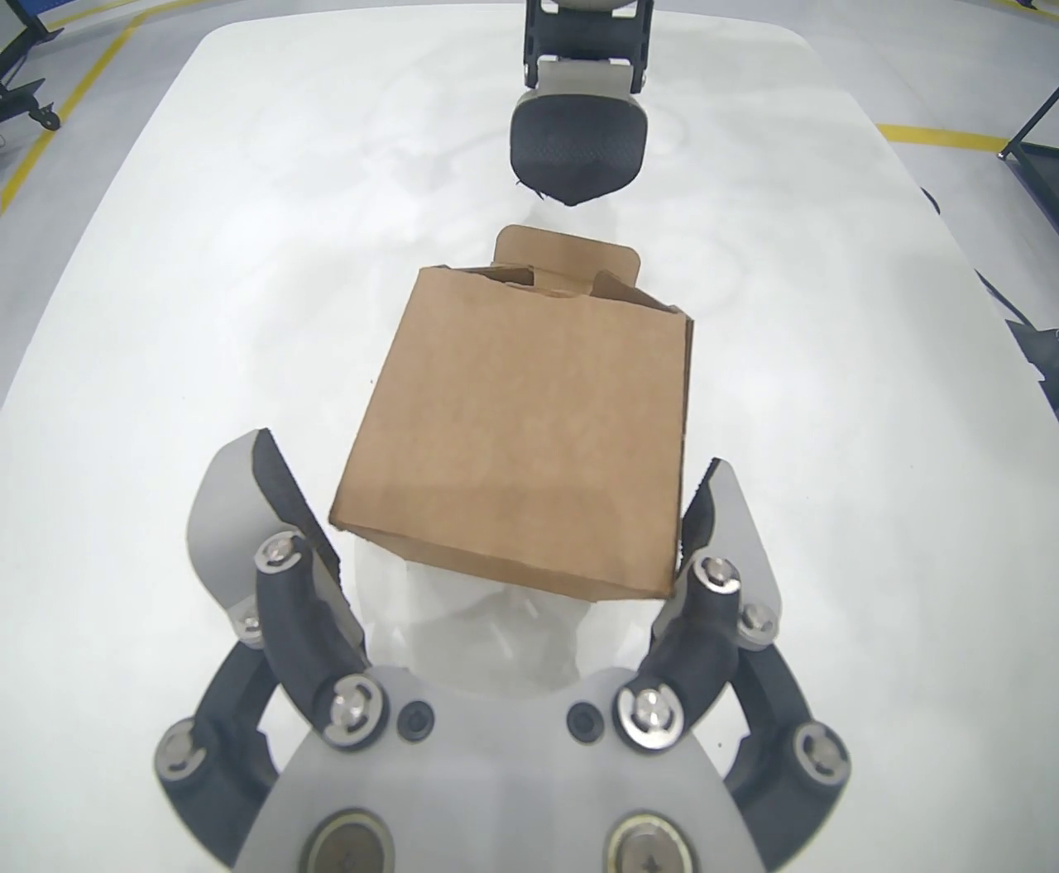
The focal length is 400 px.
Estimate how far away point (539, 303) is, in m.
0.118
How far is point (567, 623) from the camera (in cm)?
15.7
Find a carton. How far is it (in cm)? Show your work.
Position in the image: (520, 430)
Edge pixels: (380, 373), (684, 441)
Size in the image = √((684 − 380)² + (441 − 373)²) = 312 px
Real size ≈ 8.4 cm
Distance from the camera = focal length × real size ÷ size in the image = 400 × 8.4 ÷ 312 = 10.8 cm
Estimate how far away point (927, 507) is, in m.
0.177
